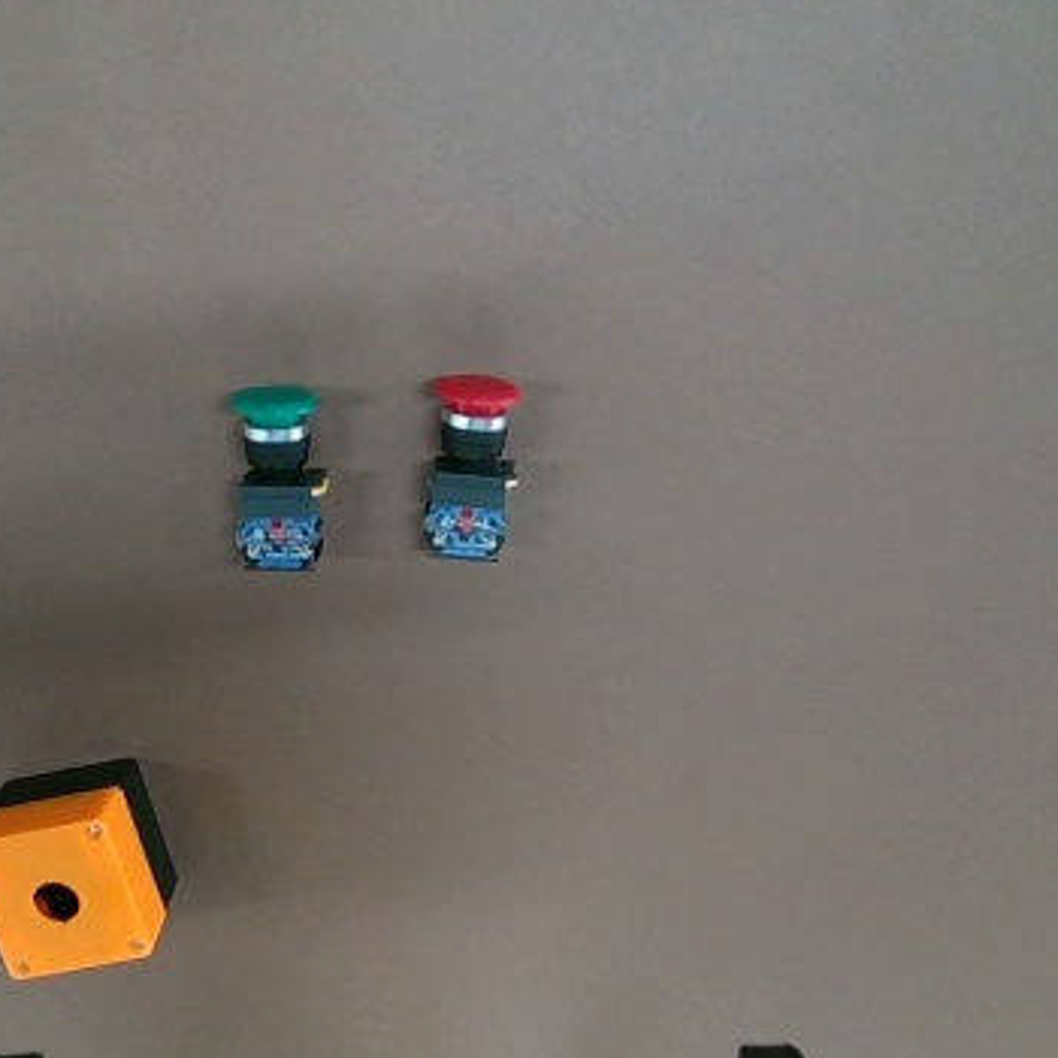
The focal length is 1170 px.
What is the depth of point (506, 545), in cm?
56.0
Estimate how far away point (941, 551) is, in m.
0.565
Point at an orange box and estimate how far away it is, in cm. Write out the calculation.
Pixel: (74, 878)
Edge pixels: (38, 776), (100, 962)
Apparent span = sqrt((100 - 38)^2 + (962 - 776)^2) = 196 px
Physical span: about 9.9 cm
Depth = focal length * physical span / apparent span = 1170 * 9.9 / 196 = 59.1 cm
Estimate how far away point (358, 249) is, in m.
0.508
